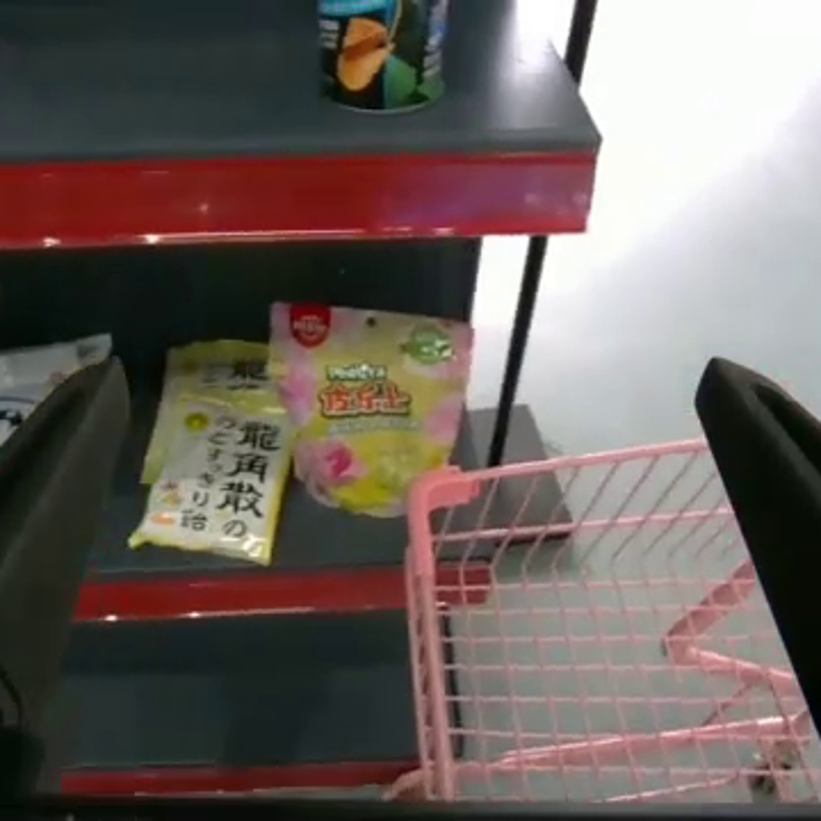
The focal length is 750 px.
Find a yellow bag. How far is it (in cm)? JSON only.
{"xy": [220, 457], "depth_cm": 74.5}
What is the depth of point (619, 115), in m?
2.19
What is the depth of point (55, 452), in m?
0.10
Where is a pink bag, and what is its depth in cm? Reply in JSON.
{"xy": [366, 411], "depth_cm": 65.8}
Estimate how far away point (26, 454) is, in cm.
9.7
